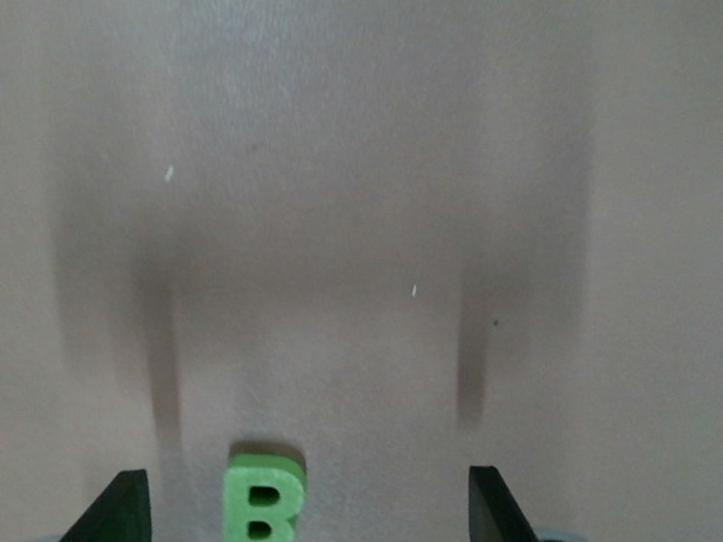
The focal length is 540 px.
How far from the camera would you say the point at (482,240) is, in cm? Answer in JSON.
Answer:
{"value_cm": 16.3}
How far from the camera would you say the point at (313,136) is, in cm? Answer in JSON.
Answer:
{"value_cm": 15.4}
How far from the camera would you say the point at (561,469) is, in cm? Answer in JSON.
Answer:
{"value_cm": 17.9}
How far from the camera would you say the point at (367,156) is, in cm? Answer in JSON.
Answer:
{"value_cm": 15.6}
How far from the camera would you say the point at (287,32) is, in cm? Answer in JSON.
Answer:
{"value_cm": 14.9}
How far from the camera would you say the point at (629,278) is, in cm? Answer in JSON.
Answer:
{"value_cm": 16.8}
